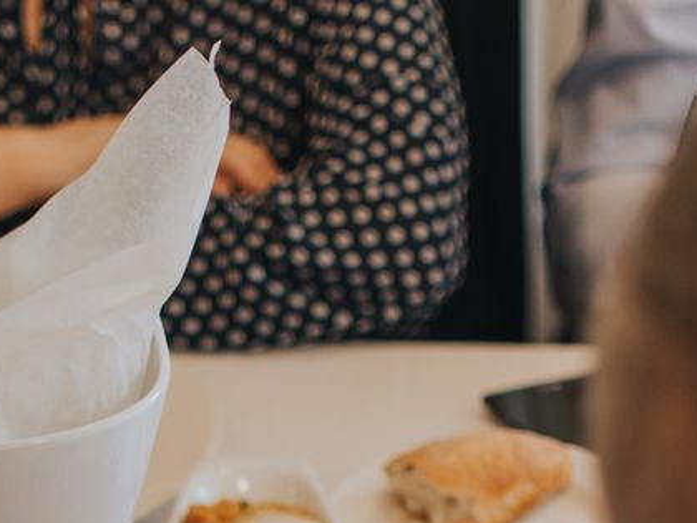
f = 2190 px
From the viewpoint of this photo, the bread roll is 113.5 centimetres away.
